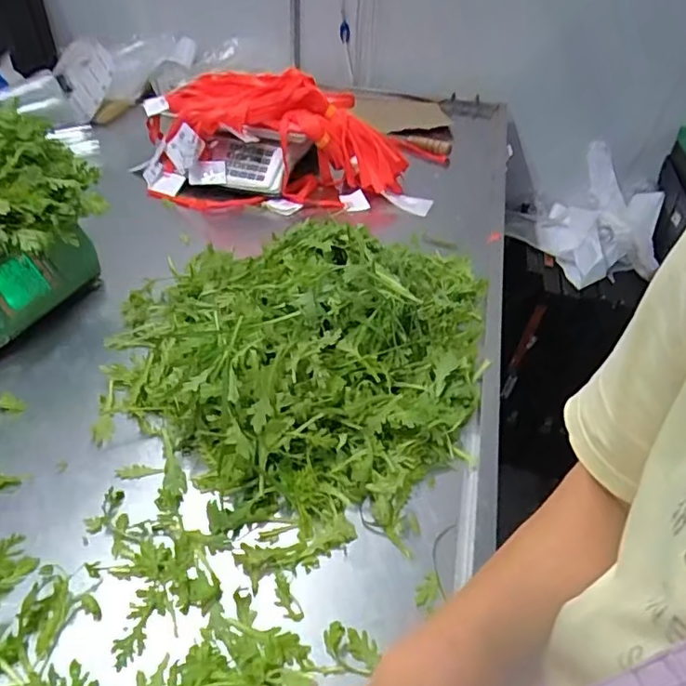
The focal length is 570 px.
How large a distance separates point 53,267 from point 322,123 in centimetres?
49.7

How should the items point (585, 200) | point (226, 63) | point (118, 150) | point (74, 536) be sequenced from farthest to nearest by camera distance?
point (585, 200) → point (226, 63) → point (118, 150) → point (74, 536)

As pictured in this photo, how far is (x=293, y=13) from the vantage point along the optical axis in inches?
70.76

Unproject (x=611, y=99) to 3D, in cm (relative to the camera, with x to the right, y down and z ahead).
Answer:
(67.4, -61.1, 143.5)

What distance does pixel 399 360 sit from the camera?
23.90 inches

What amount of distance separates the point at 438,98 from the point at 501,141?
207mm

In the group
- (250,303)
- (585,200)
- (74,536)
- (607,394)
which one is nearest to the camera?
(607,394)

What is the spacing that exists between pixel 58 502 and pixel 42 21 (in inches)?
47.99

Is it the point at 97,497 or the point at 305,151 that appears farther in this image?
the point at 305,151

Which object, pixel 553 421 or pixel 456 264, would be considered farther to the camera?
pixel 553 421

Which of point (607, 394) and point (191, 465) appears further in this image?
point (191, 465)

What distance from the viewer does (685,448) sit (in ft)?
0.81

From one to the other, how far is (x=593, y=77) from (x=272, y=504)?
1.41 metres

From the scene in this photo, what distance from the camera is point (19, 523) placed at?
0.48 m

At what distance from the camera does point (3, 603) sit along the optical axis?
427mm

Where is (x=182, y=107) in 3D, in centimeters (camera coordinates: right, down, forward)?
(-26.1, -38.3, 92.9)

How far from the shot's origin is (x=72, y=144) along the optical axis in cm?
99.0

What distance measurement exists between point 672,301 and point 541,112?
4.318 ft

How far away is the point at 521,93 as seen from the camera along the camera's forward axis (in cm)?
139.5

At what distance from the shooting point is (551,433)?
4.618ft

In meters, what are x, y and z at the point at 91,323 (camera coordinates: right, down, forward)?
(-0.316, -0.024, 0.718)

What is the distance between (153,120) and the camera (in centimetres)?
94.8

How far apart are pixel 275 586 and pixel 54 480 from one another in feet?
0.75
